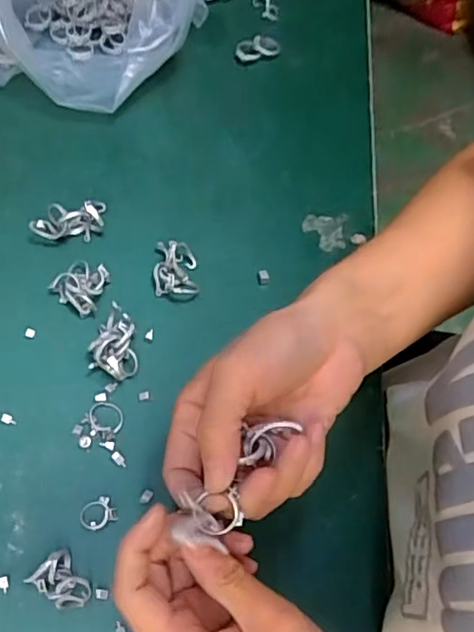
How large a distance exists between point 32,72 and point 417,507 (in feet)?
1.398

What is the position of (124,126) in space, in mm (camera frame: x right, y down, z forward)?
(-90, -141, 487)

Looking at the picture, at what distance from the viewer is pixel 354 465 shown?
386 millimetres

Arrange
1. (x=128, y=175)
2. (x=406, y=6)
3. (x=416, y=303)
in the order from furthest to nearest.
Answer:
(x=406, y=6), (x=128, y=175), (x=416, y=303)

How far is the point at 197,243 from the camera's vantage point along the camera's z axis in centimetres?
44.4

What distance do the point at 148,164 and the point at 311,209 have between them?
12.6 cm

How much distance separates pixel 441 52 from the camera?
1656 mm

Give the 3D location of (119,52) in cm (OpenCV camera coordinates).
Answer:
(-9.8, -20.5, 52.1)

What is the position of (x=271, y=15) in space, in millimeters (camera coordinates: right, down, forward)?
(22, -237, 558)

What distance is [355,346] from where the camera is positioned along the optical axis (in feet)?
0.967

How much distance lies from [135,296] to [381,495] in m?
0.212

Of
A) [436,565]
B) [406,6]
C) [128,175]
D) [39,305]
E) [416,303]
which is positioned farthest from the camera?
[406,6]

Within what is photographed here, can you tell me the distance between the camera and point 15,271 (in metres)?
0.429

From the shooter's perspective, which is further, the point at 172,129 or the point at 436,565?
the point at 172,129

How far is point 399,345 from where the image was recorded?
0.326 meters

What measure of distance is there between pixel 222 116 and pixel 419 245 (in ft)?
0.719

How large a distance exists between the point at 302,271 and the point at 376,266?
5.08 inches

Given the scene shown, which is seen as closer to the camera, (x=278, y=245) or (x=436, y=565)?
(x=436, y=565)

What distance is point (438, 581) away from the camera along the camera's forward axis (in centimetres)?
25.1

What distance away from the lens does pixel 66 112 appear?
490 millimetres

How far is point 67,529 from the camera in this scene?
0.340m

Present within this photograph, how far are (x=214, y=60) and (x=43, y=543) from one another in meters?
0.398

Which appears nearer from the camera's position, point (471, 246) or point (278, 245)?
point (471, 246)
